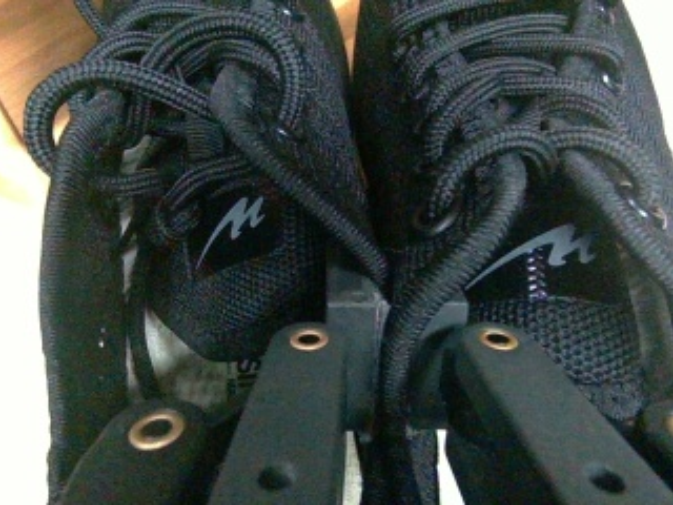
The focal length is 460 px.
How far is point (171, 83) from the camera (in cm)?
9.1
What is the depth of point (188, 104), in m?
0.092
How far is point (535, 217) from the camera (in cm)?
8.9
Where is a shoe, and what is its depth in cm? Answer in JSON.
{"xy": [205, 198], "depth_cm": 9.9}
